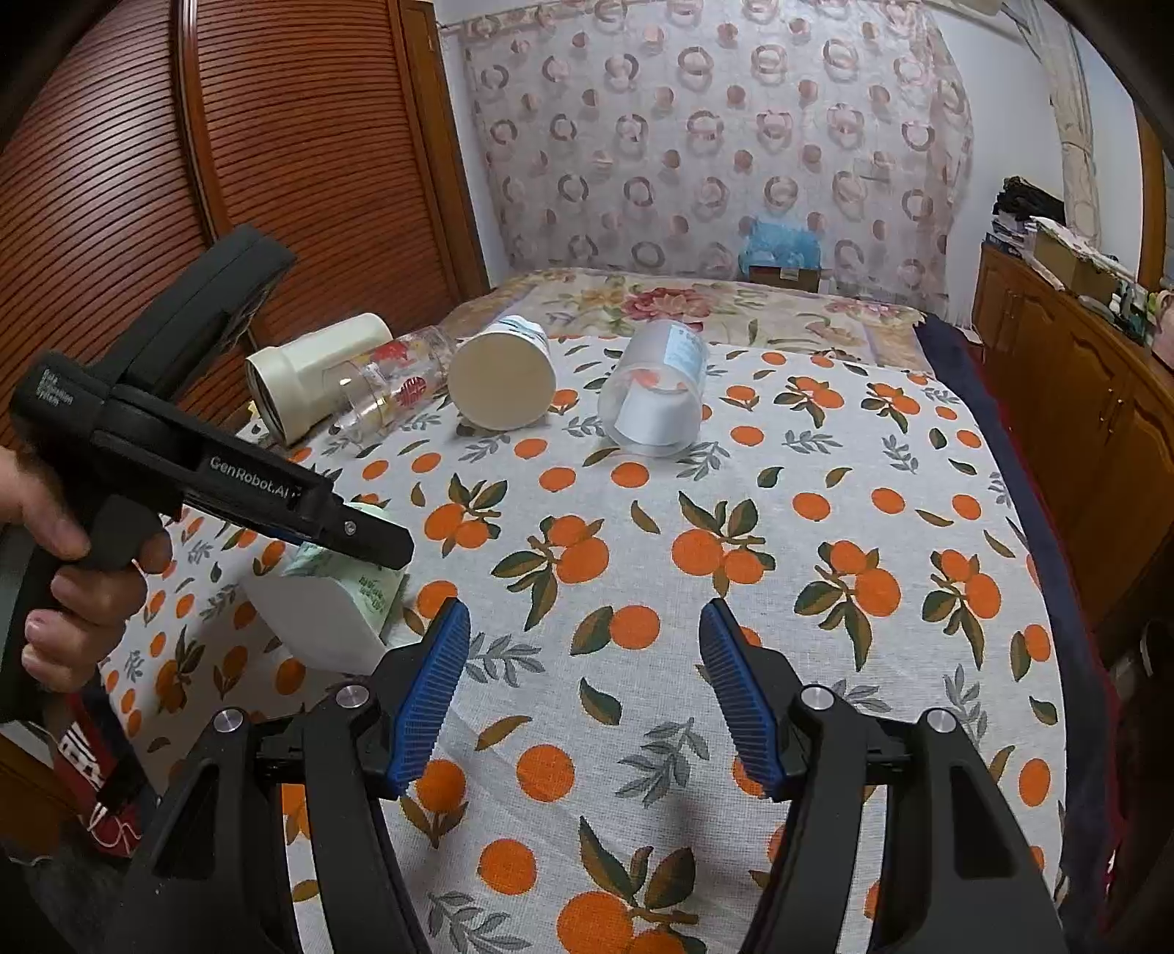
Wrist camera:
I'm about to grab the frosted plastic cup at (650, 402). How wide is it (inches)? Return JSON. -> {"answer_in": 2.1}
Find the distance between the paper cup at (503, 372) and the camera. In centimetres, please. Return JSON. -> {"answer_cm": 28.1}
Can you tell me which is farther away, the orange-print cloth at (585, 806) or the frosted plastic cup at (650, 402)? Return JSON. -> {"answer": "frosted plastic cup"}
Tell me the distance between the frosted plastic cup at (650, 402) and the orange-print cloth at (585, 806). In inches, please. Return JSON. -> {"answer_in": 7.9}
